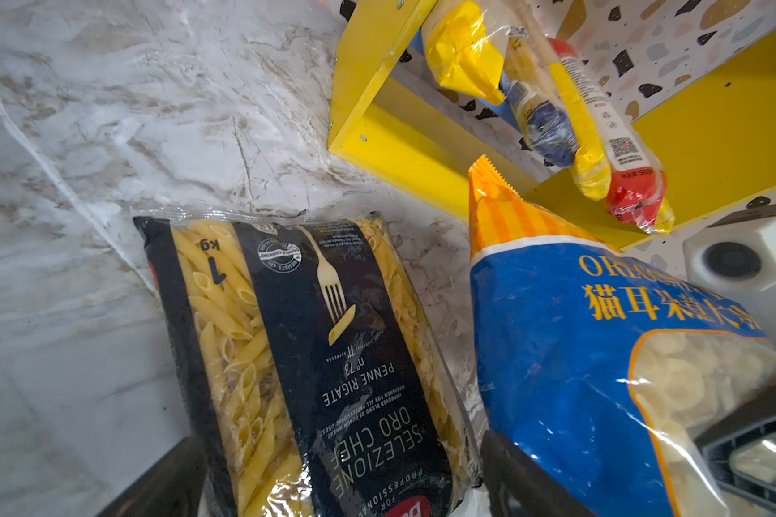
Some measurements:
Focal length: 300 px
1. If the end effector travels 70 millimetres straight along where it's pointed, does it stop short of the Barilla bag at <620, 356>?
no
2. lateral/vertical alignment correction for the Barilla bag at <620, 356>
Tell me briefly.
111 millimetres to the right and 10 millimetres up.
